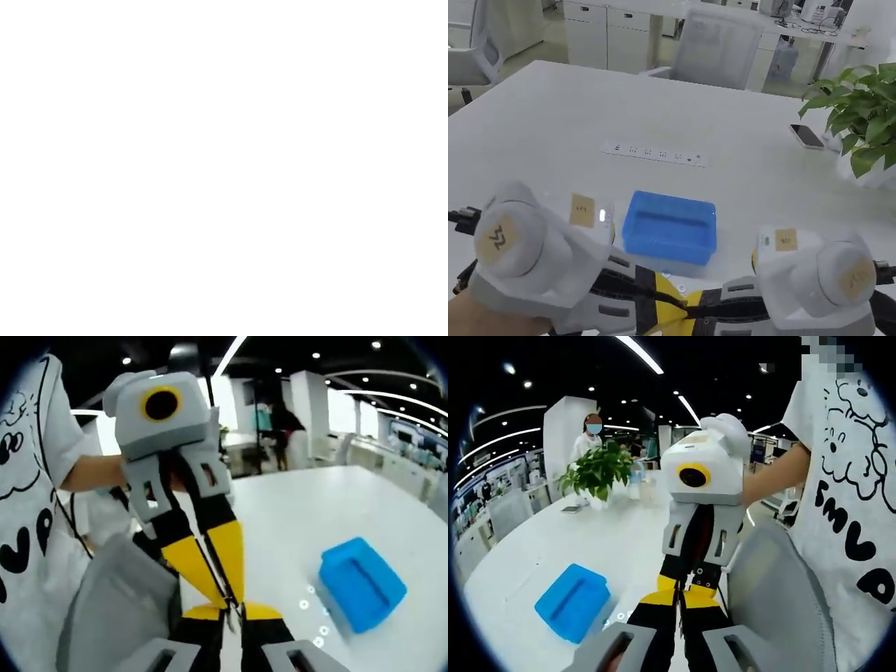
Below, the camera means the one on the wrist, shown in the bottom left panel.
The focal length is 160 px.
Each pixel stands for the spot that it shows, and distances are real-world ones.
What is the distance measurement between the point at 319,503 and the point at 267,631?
528 millimetres

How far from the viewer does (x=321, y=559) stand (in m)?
0.290

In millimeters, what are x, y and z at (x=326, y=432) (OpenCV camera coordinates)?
(2417, -1804, 3112)

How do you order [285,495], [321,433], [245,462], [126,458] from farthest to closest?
1. [321,433]
2. [245,462]
3. [285,495]
4. [126,458]

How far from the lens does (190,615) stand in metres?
0.075

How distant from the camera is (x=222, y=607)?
87 millimetres

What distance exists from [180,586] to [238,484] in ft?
1.671

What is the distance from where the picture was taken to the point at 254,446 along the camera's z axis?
1917 mm

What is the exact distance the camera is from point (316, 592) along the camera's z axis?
0.747 ft

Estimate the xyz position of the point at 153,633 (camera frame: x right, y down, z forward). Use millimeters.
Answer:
(-117, 202, 181)

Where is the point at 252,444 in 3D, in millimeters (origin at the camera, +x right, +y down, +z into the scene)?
(348, -758, 1941)

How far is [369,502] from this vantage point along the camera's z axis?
0.441m

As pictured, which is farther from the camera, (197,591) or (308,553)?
(308,553)

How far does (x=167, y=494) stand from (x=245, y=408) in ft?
13.972

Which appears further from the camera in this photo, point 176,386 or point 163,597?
point 163,597

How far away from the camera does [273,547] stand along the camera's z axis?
0.353m

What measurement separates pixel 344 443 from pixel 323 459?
34.5cm

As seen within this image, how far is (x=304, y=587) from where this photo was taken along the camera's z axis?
0.244 meters

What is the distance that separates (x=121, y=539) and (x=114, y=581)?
7.3 centimetres

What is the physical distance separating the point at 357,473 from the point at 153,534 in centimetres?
106.1

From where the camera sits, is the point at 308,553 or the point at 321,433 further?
the point at 321,433

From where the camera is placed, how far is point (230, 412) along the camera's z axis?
361.9 centimetres

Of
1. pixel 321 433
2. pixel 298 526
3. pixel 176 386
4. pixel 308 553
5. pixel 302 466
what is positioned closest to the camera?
pixel 176 386
